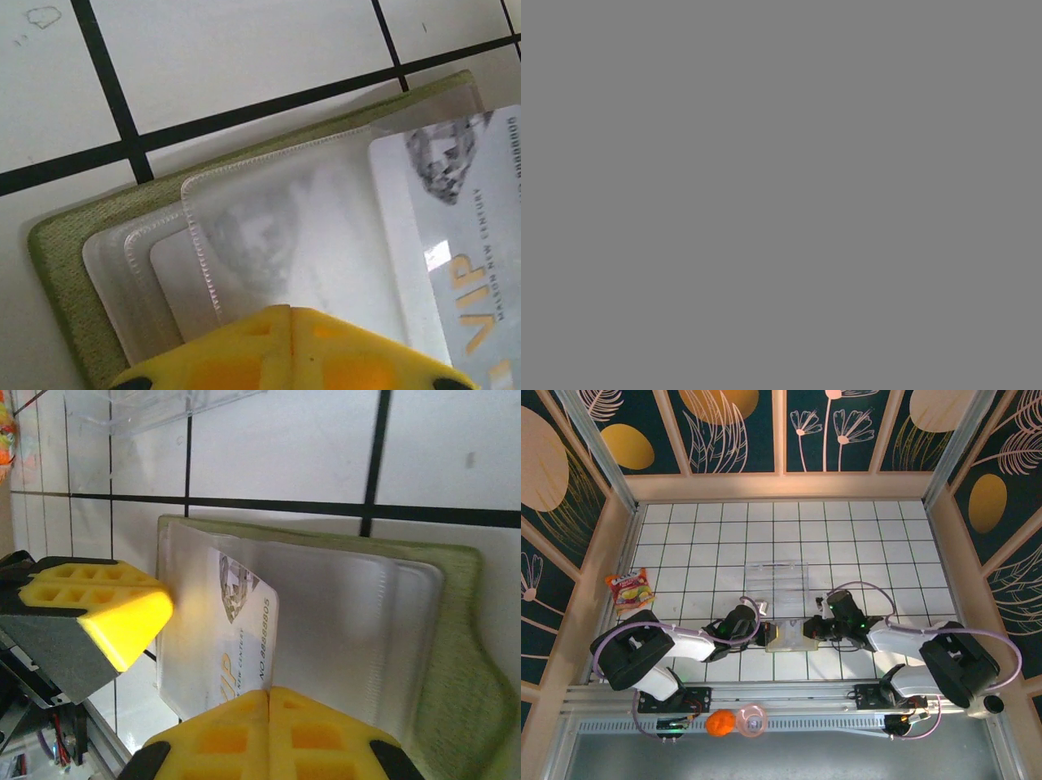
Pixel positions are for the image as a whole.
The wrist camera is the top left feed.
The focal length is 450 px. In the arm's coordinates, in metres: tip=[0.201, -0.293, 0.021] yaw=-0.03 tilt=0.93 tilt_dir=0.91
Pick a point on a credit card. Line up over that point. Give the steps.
Credit card: at (473, 266)
Going straight down, the gripper lands at: (248, 325)
Gap right in the image ≈ 0.058 m
Gap up in the image ≈ 0.014 m
Image right, in the arm's axes = (cos(yaw), sin(yaw)) = (cos(-0.03), sin(-0.03)) = (1.000, -0.030)
Image up, in the arm's axes = (-sin(yaw), cos(yaw)) = (0.030, 1.000)
Move = gap right · image right + gap up · image up = 0.058 · (1.000, -0.030) + 0.014 · (0.030, 1.000) = (0.058, 0.012) m
Goal = tip + move = (0.201, -0.293) + (0.058, 0.012) = (0.259, -0.281) m
Distance to move = √(0.058² + 0.012²) = 0.059 m
Lined up before the move (within 0.02 m)? 0.059 ≥ 0.02, so no
